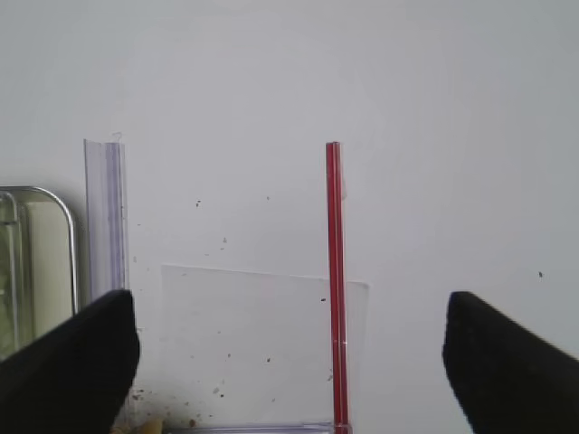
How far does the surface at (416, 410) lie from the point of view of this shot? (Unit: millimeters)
~338 mm
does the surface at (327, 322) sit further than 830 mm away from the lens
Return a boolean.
false
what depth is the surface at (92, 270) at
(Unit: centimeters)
~33.1 cm
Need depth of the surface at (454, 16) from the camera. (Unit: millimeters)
~331 mm
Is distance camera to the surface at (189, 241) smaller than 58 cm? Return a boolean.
true
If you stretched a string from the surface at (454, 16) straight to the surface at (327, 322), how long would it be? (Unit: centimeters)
~24.8 cm
